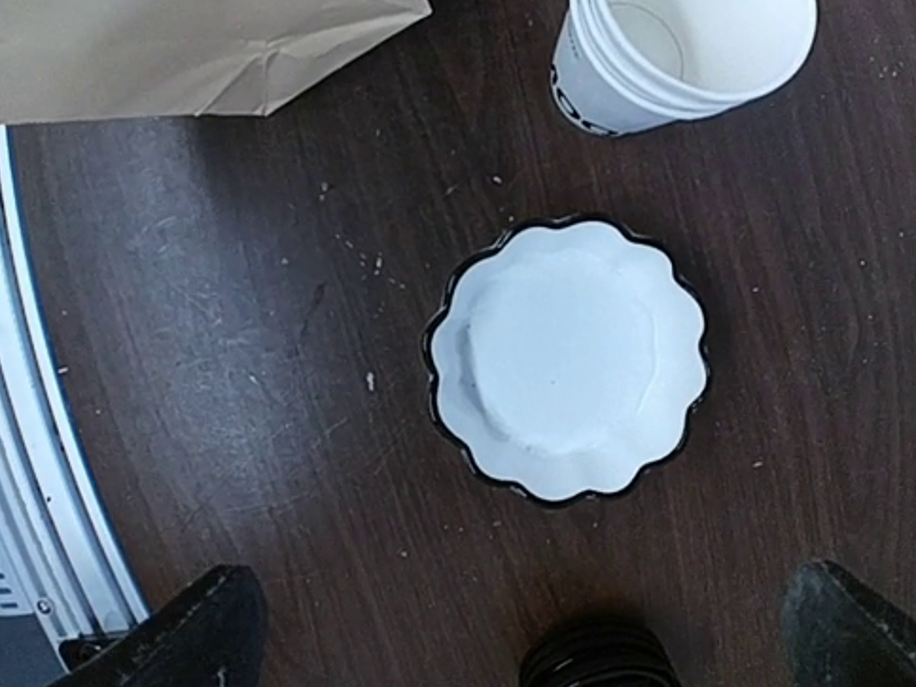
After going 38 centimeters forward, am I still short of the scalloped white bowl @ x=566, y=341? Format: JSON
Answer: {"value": false}
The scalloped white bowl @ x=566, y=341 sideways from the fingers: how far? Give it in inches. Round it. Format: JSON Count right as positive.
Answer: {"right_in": 1}
